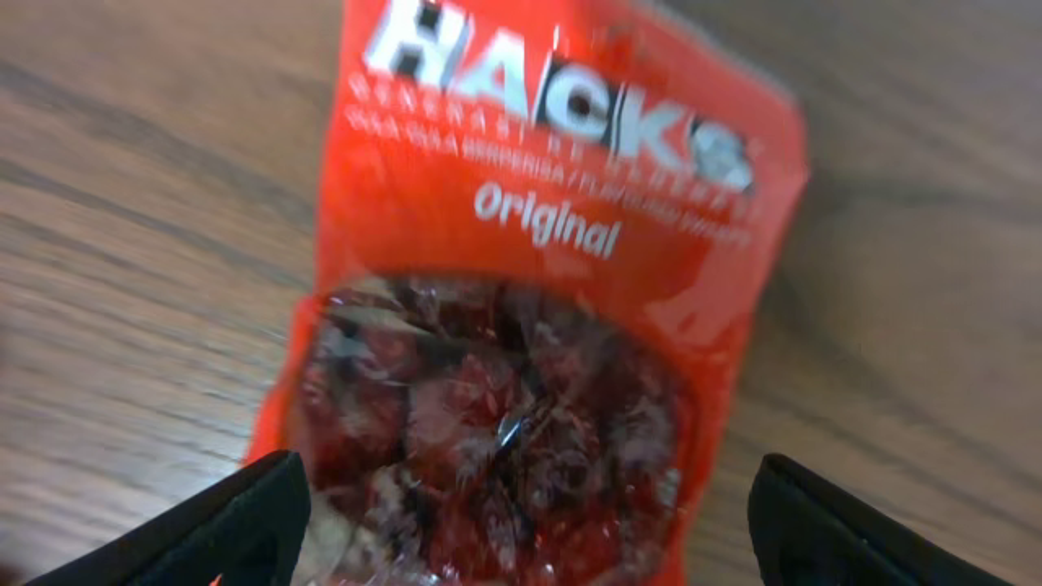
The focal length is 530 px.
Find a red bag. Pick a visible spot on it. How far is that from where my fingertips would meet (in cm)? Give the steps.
Where the fingertips would meet: at (520, 481), depth ≈ 9.5 cm
Red bag: at (562, 181), depth ≈ 11.0 cm
Forward = object depth − fingertip depth = 11.0 − 9.5 = 1.5 cm
Right of the fingertips ≈ 0.9 cm
Down from the fingertips ≈ -5.7 cm
Total distance = √(forward² + right² + down²) = √(1.5² + 0.9² + (-5.7)²) = 6.0 cm
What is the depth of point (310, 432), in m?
0.106
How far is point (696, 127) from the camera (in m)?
0.122
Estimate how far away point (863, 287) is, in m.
0.148
